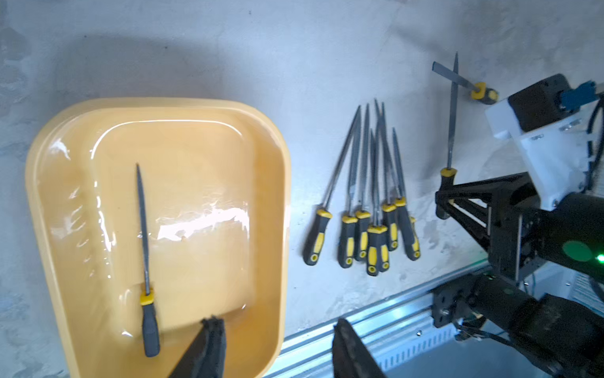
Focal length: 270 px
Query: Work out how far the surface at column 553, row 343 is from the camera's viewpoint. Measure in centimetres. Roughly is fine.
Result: 36
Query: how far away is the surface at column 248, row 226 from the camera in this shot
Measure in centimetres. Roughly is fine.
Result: 27
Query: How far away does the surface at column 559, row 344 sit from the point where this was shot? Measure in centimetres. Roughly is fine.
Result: 35
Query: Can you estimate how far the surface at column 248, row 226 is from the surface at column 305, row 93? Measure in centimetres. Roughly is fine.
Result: 14
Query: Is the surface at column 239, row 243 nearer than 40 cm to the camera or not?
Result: Yes
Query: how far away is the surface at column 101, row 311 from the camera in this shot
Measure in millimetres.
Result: 227
